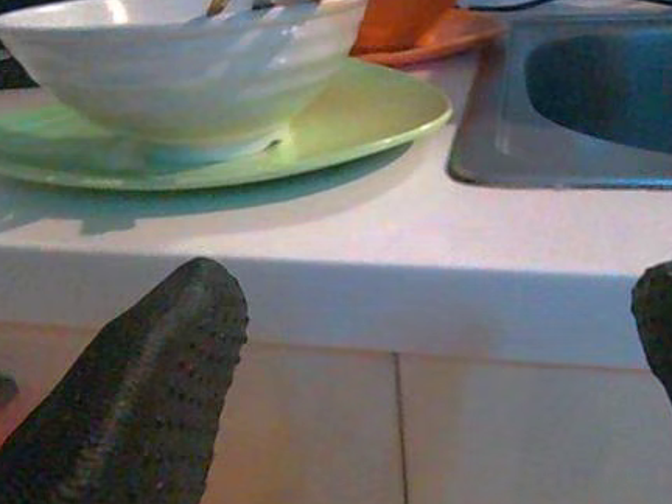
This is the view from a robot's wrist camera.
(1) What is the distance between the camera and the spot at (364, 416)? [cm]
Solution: The spot at (364, 416) is at a depth of 24.5 cm.
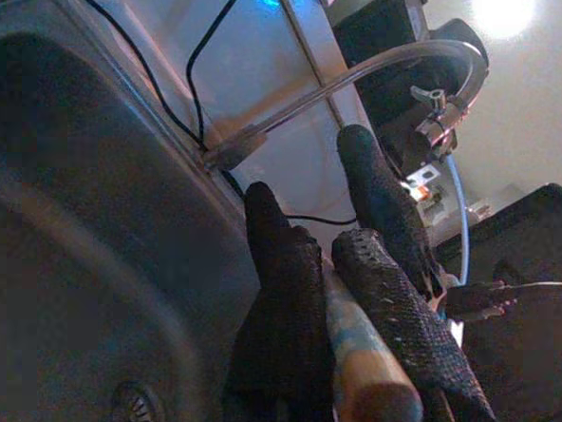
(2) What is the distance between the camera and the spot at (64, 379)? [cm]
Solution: The spot at (64, 379) is at a depth of 36.2 cm.
